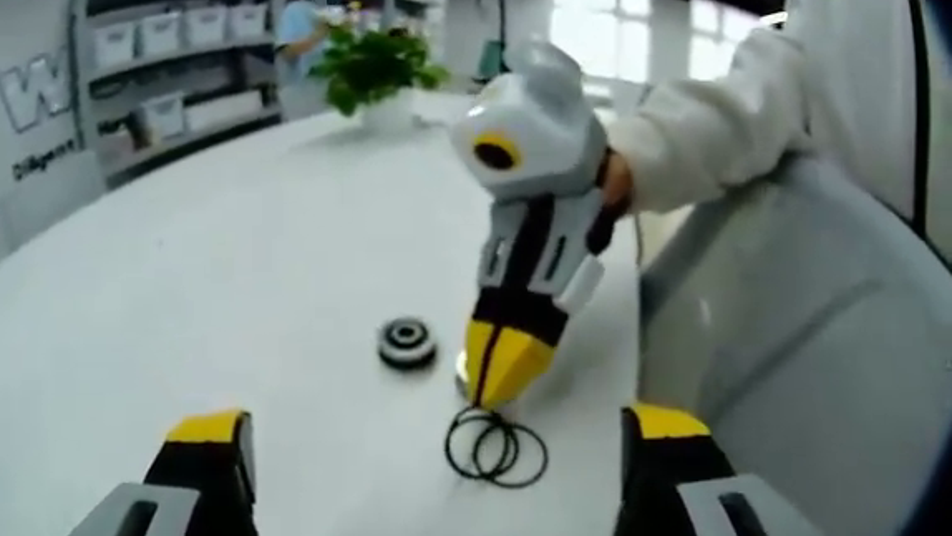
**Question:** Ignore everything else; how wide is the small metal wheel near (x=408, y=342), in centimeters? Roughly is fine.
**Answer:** 4

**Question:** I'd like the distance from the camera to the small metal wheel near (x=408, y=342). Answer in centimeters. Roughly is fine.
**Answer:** 24

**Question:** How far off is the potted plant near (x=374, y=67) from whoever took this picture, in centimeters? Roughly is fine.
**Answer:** 77

